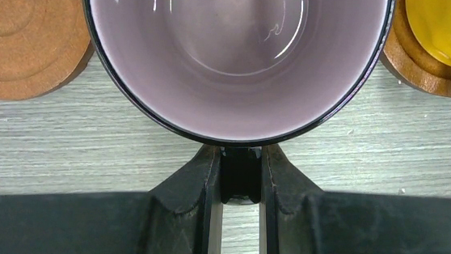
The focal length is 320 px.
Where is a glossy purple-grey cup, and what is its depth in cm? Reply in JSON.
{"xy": [240, 23], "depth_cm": 11.6}
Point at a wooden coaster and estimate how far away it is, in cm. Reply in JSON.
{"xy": [37, 40], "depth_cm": 17.3}
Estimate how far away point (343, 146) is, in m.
0.196
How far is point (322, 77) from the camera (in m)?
0.098
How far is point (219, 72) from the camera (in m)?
0.116
